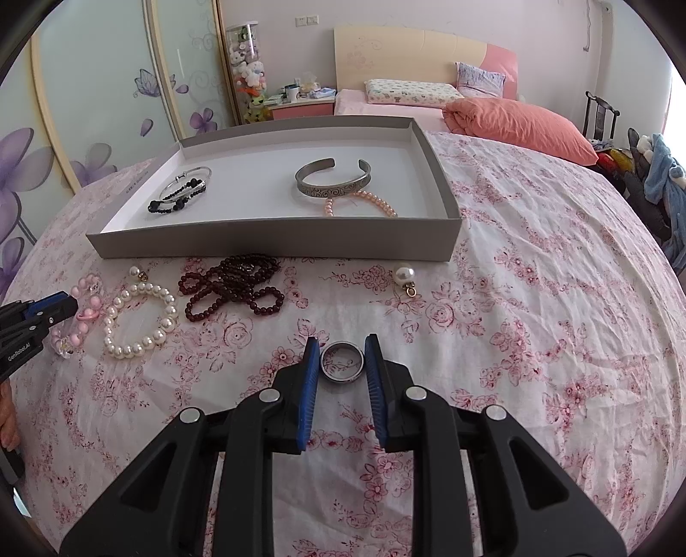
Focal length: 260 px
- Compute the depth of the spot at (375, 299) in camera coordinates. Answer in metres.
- 0.149 meters
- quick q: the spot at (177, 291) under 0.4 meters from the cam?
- yes
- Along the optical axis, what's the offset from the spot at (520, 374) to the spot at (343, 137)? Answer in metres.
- 0.179 meters
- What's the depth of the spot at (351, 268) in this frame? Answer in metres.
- 0.164 meters
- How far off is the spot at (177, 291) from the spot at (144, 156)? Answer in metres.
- 1.382 meters
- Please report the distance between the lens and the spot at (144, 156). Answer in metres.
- 0.976 meters
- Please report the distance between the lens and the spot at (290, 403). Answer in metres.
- 0.073 meters
